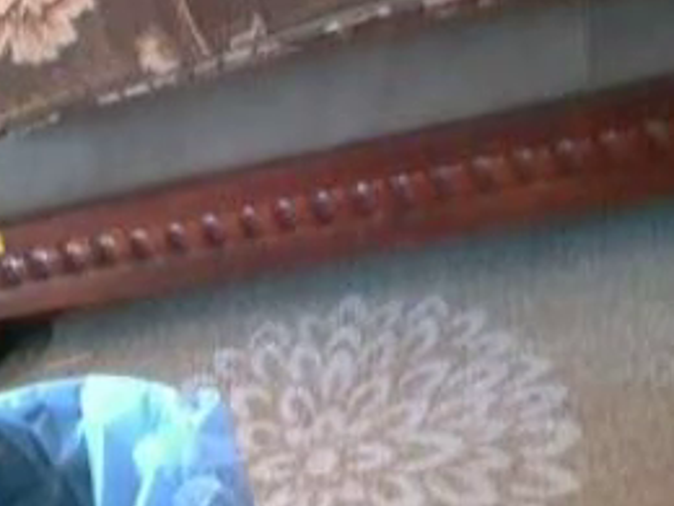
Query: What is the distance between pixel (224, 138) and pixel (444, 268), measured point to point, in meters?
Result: 0.277 m
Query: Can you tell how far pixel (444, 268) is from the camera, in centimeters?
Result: 95.6 cm
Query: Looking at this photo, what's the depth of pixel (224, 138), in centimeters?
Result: 84.6 cm
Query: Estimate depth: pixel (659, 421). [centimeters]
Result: 70.0 cm
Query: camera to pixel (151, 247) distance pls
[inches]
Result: 34.7 in
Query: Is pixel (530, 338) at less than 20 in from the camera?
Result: Nope
